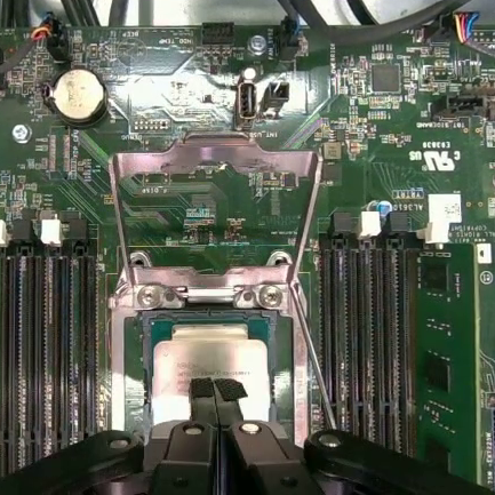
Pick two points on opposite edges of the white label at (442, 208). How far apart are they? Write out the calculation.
Real size ≈ 1.2 cm
Edge pixels: (429, 208), (460, 208)
Apparent size = 460 − 429 = 31 px
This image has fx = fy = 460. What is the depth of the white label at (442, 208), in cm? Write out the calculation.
Depth = focal length × real size ÷ apparent size = 460 × 1.2 ÷ 31 = 17.8 cm
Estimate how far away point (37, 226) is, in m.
0.165
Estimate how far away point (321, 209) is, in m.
0.179
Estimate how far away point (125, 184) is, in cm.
18.0
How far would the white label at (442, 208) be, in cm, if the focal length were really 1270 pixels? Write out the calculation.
Depth = focal length × real size ÷ apparent size = 1270 × 1.2 ÷ 31 = 49.2 cm
